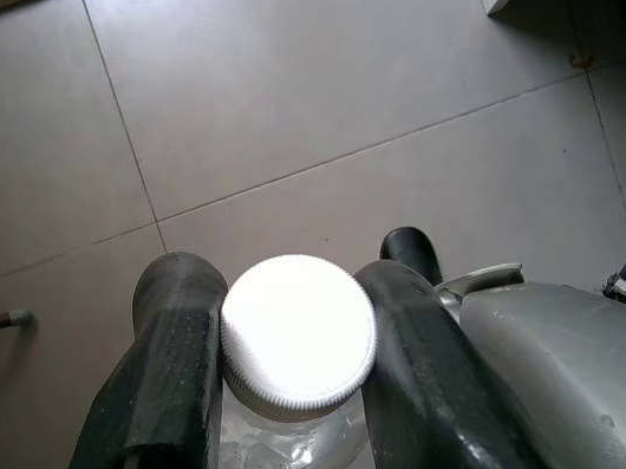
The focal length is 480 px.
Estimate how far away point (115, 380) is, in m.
0.06
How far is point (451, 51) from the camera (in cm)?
61.6
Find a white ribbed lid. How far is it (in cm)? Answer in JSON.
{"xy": [297, 317], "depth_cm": 8.2}
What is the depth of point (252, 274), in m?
0.09
